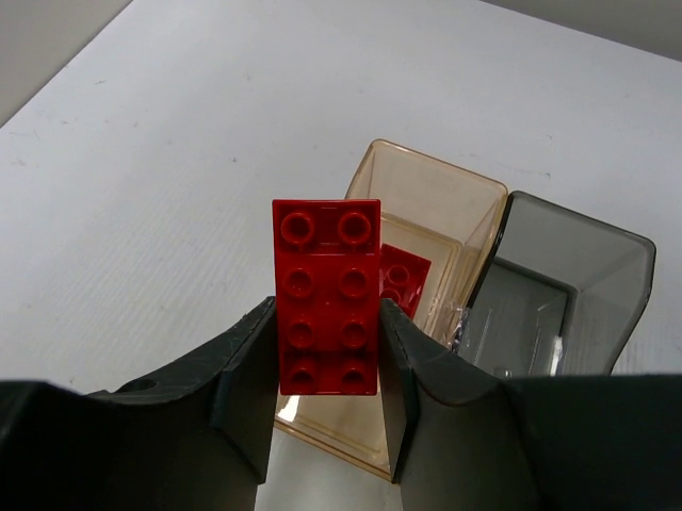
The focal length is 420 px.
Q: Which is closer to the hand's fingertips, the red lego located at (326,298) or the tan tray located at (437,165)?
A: The red lego
